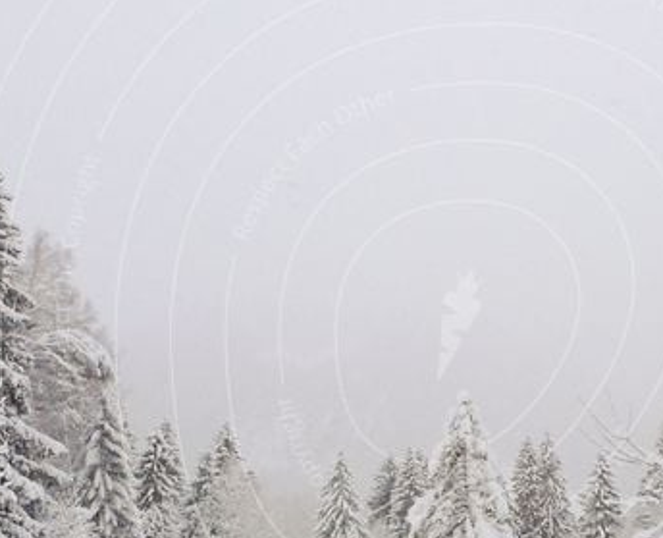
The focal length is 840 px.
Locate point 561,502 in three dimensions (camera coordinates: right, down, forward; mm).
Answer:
(11854, 12009, 40979)

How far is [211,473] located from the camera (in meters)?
41.6

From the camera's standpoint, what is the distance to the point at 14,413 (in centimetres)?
2781

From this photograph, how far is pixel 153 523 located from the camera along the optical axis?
38991 mm

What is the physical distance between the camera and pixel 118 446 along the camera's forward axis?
112ft

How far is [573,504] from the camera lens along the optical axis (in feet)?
132

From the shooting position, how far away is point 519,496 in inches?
1642

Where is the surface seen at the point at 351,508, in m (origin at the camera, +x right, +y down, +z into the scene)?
(1.25, 14.21, 48.75)

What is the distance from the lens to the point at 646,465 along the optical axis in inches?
195

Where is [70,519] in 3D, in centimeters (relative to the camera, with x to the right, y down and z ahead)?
(-849, 837, 2844)

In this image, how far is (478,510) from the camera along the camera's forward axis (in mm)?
13163

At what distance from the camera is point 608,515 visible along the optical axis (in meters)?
41.0
